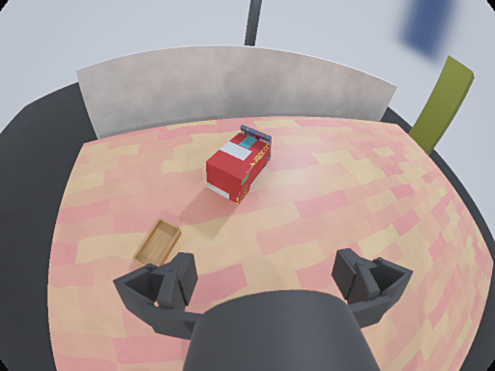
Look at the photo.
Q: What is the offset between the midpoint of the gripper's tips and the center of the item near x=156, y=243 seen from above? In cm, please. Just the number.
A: 12
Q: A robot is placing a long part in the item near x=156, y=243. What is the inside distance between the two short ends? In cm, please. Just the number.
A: 6
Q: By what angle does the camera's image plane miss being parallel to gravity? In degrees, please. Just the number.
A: 49
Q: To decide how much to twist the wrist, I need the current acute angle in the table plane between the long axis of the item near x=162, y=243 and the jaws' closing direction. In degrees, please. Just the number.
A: 70
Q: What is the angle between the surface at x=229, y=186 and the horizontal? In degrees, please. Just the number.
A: 90
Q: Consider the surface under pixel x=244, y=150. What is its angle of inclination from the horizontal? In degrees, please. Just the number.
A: 0
